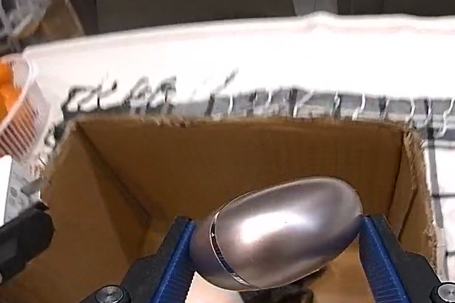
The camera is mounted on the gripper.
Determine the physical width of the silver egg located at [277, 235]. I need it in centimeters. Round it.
Around 3 centimetres across.
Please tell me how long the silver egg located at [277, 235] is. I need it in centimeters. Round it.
That's around 5 centimetres.
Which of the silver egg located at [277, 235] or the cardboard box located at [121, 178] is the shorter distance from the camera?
The silver egg, I think.
